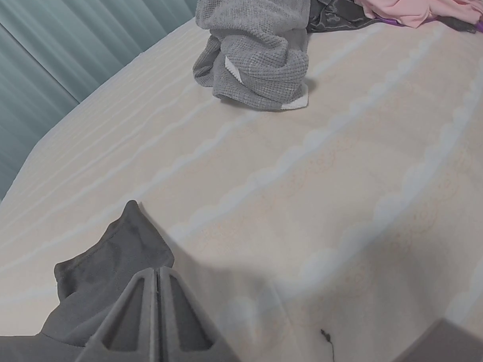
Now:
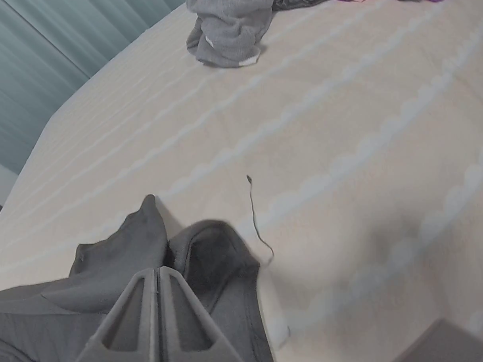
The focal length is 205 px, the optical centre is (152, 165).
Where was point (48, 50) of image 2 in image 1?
[38, 72]
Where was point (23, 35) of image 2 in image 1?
[13, 56]
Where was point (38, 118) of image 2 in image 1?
[25, 143]
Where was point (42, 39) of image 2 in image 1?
[32, 60]
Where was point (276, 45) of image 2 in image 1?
[328, 81]
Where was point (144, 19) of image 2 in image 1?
[139, 43]
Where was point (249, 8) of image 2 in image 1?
[286, 25]
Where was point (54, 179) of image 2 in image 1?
[25, 235]
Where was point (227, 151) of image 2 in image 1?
[285, 278]
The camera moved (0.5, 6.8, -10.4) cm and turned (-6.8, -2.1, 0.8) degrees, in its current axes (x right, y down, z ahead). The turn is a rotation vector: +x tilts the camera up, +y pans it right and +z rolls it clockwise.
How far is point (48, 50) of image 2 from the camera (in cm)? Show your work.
In image 1: (38, 72)
Lens distortion: too large to triangulate
Depth ≈ 132.6 cm
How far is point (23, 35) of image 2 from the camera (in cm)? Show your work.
In image 1: (13, 56)
Lens distortion: too large to triangulate
Depth ≈ 121.8 cm
